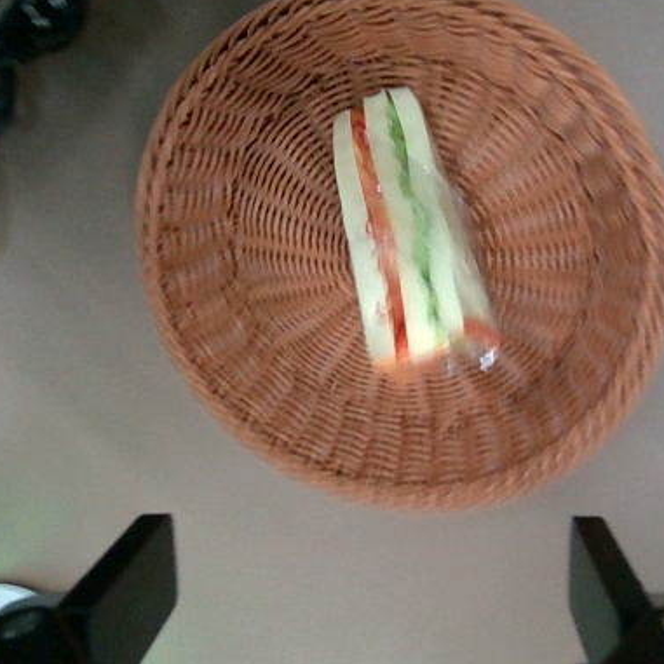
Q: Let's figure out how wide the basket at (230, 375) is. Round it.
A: about 0.29 meters
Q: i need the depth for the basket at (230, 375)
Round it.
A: about 0.42 meters
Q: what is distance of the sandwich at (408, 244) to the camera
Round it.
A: about 0.30 meters
